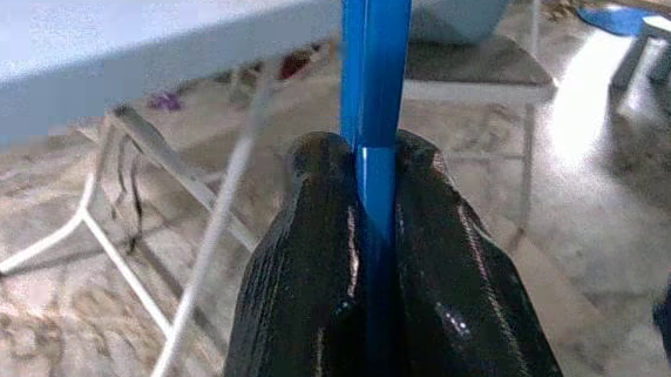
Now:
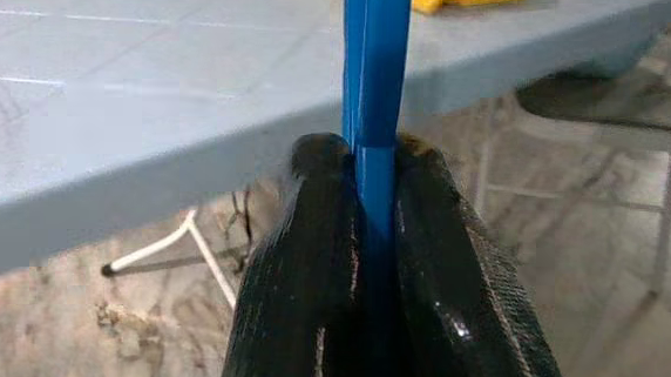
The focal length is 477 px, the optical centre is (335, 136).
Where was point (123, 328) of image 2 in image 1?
[16, 328]
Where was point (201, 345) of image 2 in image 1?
[104, 333]
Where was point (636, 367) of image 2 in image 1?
hidden
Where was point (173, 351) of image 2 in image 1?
[74, 343]
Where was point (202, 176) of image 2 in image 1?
[42, 104]
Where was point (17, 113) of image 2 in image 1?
out of view
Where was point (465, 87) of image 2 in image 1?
[294, 28]
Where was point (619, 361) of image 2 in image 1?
hidden
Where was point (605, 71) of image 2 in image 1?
[469, 38]
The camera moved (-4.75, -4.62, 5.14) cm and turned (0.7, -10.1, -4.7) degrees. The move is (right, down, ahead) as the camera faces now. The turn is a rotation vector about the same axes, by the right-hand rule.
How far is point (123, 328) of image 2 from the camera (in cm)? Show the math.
Same point in image 1: (16, 328)
Lens distortion: small
With the camera's turn undone = (16, 328) rotated by (-0.7, 10.1, 4.7) degrees = (112, 295)
Disparity in y = 295 - 328 = -33 px
Pixels from centre = 295 - 136 = 159 px
Depth = (focal length * move down - pixels from centre * move ahead) / disparity = (477 * (-4.62) - 159 * 5.14) / (-33) = (-2203.74 - 817.26) / (-33) = -3021 / (-33) = 91.5 cm
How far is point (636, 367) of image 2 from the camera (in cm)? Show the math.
Same point in image 1: hidden, so can't triangulate
Depth ≈ 88.0 cm
